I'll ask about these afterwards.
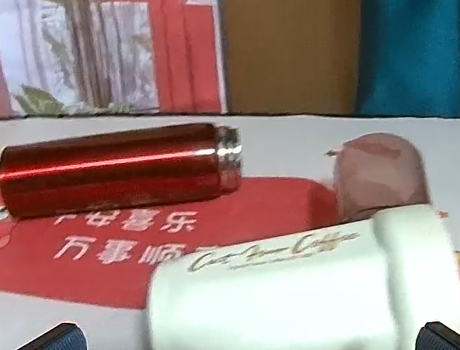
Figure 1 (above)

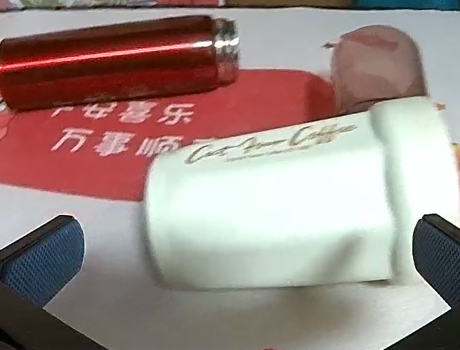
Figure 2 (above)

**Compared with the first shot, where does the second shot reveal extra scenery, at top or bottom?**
bottom

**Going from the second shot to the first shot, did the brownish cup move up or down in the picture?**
down

